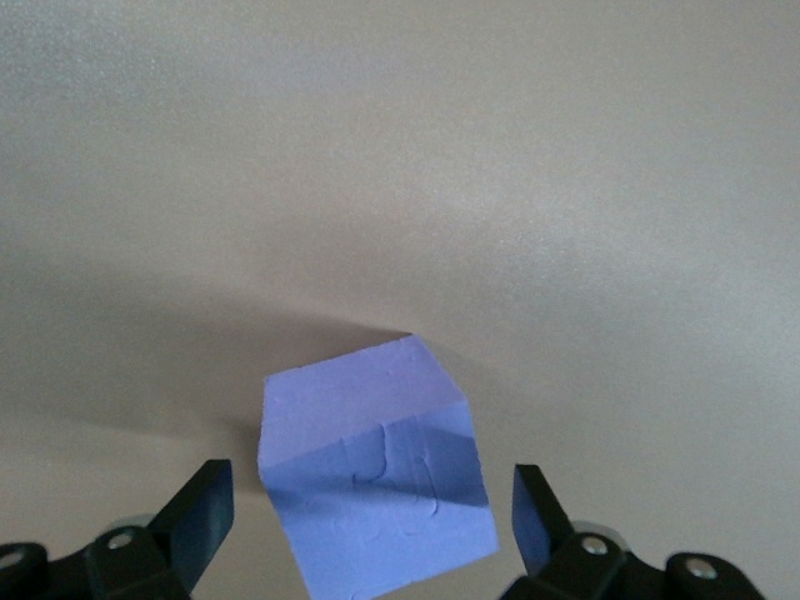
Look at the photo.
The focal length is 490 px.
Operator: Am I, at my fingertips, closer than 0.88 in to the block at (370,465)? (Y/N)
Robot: N
